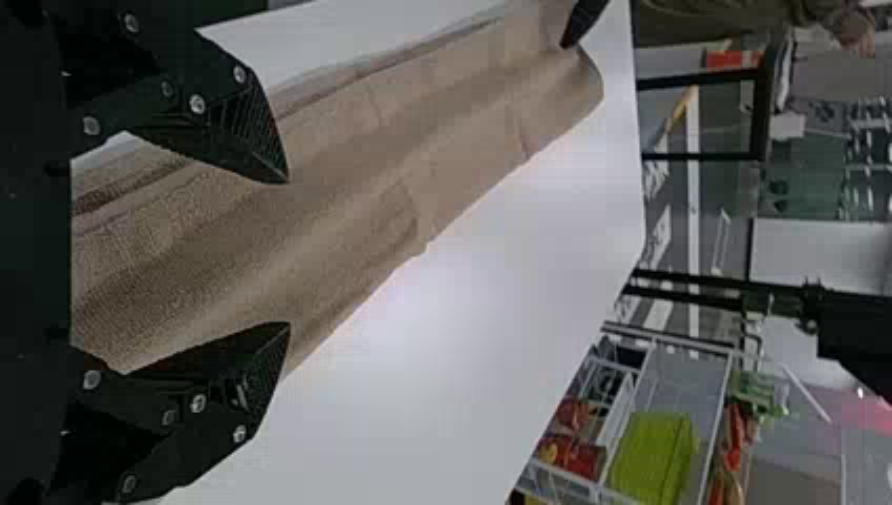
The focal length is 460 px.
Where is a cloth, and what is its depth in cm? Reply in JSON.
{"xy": [215, 253], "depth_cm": 26.2}
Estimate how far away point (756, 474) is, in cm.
200.5
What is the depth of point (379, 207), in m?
0.351
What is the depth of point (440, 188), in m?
0.407
